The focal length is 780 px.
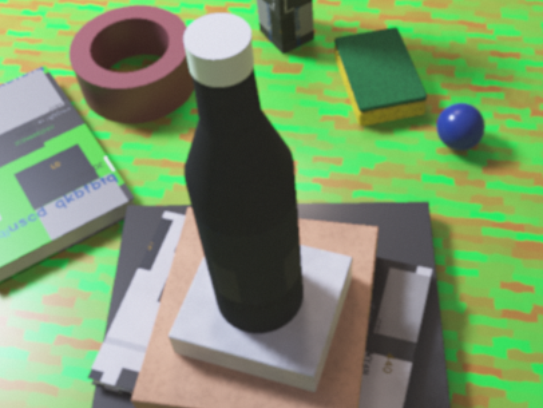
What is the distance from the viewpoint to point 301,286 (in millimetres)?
510

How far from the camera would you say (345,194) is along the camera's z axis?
0.683 meters

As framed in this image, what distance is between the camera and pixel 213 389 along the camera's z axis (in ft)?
1.710

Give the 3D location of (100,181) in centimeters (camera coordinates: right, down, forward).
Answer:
(-14.9, -2.0, 68.5)

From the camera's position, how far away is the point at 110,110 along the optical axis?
0.740m

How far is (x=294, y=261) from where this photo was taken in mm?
472

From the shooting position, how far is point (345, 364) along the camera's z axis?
52.5 cm

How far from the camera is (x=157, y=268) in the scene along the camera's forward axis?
61.3 centimetres

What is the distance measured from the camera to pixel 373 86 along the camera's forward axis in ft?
2.373

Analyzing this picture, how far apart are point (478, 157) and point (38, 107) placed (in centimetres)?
41.2

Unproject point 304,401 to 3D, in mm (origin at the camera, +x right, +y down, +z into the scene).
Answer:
(22, 130, 512)

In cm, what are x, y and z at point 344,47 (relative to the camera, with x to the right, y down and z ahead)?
(7.1, -15.3, 75.7)

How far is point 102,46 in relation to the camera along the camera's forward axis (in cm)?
77.3
